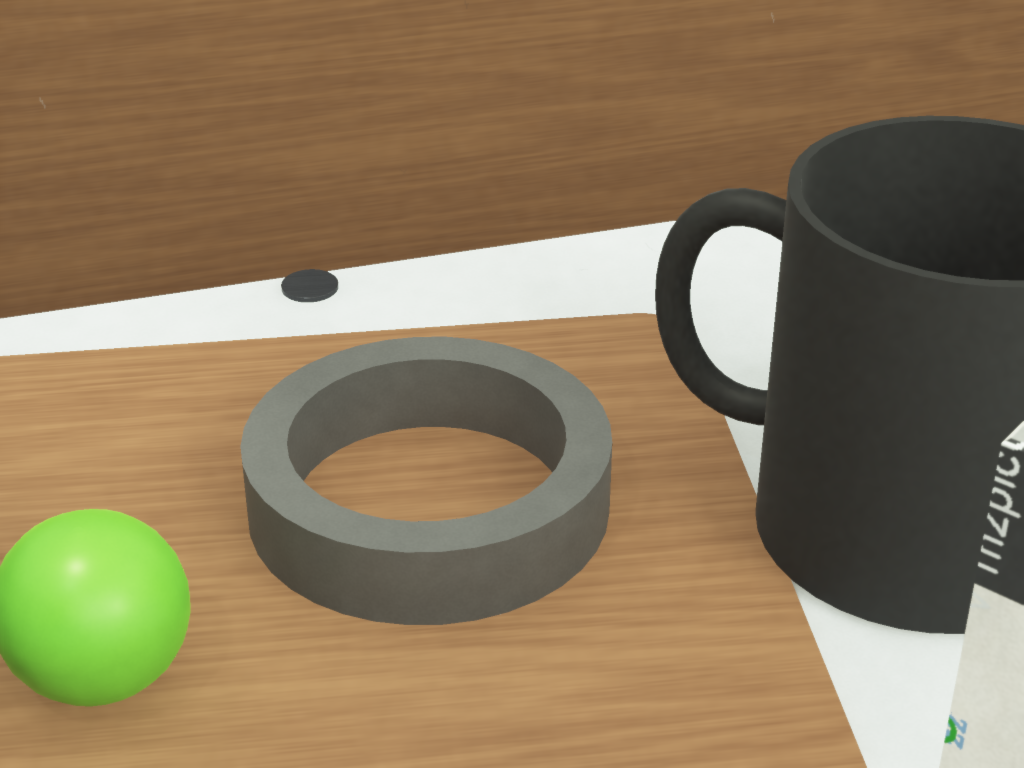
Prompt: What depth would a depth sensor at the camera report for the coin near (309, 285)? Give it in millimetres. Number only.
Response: 591

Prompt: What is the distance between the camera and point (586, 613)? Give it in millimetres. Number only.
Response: 453

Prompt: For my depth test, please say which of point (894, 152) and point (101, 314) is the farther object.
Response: point (101, 314)

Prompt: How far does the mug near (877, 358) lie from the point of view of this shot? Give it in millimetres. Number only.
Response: 410

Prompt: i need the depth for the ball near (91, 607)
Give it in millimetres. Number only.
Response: 397

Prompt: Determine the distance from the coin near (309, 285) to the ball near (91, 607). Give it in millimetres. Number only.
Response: 214

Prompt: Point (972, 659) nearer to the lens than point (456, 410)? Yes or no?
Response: yes

